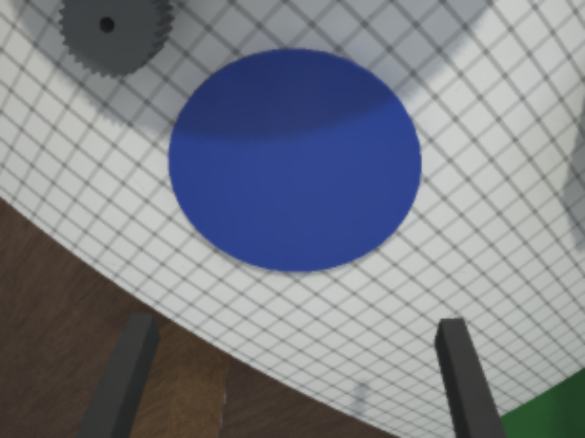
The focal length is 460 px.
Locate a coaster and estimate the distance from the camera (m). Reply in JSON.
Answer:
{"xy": [295, 160], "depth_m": 0.174}

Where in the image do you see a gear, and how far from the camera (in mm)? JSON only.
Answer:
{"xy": [128, 16], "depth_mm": 131}

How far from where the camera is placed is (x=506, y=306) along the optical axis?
0.741 ft

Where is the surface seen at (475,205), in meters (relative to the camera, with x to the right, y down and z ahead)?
(0.079, -0.004, 0.188)

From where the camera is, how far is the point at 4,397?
2.160 metres

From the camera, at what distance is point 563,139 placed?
0.167 metres

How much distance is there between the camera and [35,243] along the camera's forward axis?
4.653 feet

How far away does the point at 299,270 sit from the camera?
207 mm

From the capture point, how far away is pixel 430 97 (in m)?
0.160

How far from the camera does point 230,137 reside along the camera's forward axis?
6.66 inches

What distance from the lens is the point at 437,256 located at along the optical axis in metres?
0.205

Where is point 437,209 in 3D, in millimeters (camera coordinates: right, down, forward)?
(62, -3, 190)
